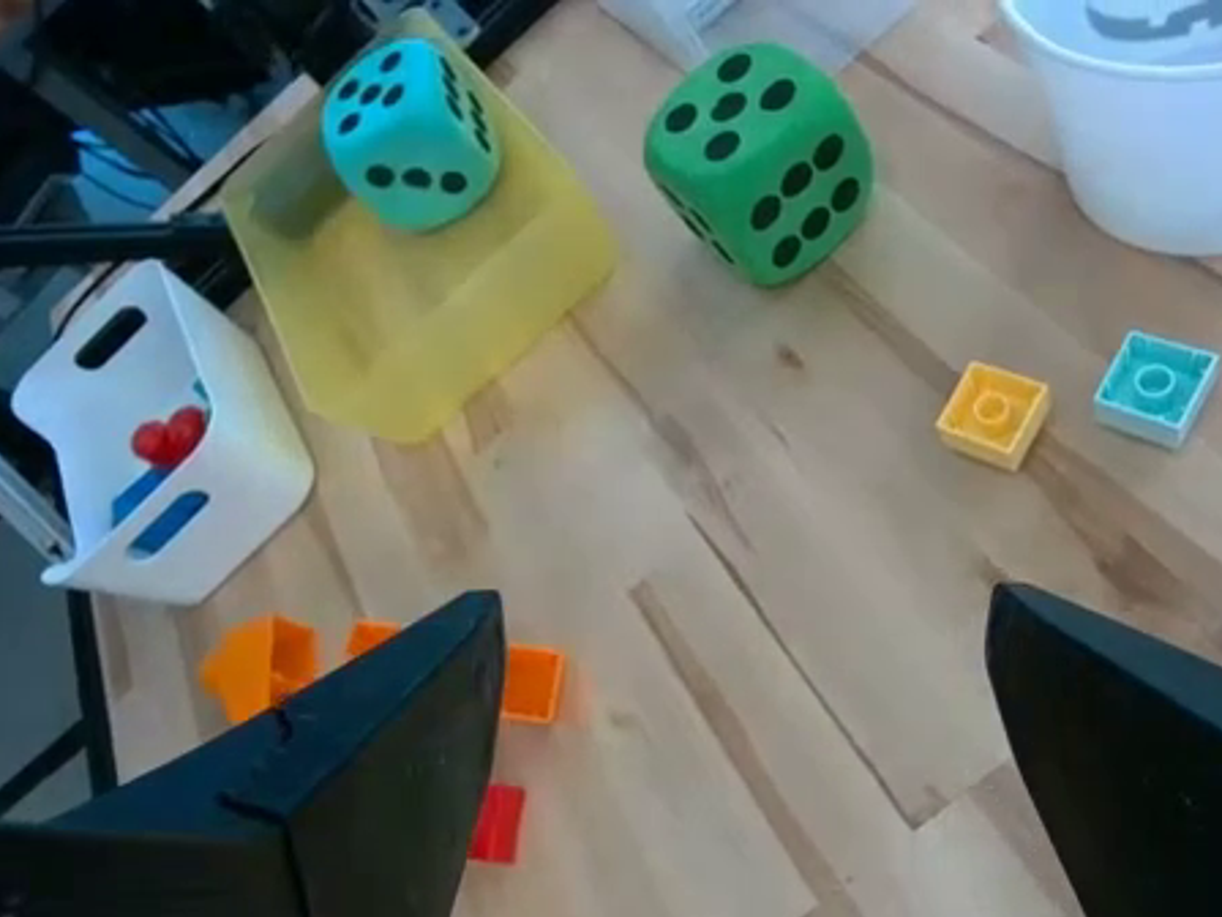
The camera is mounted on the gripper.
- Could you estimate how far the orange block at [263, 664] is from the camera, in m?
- In camera coordinates, the orange block at [263, 664] has a depth of 0.450 meters.
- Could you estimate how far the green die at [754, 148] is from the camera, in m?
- In camera coordinates, the green die at [754, 148] has a depth of 0.375 meters.
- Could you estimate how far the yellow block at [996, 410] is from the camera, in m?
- In camera coordinates, the yellow block at [996, 410] has a depth of 0.348 meters.
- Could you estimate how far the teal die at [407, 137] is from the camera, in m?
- In camera coordinates, the teal die at [407, 137] has a depth of 0.517 meters.
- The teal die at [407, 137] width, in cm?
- The width of the teal die at [407, 137] is 10.7 centimeters.
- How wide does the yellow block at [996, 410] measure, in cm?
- The span of the yellow block at [996, 410] from edge to edge is 3.5 centimeters.
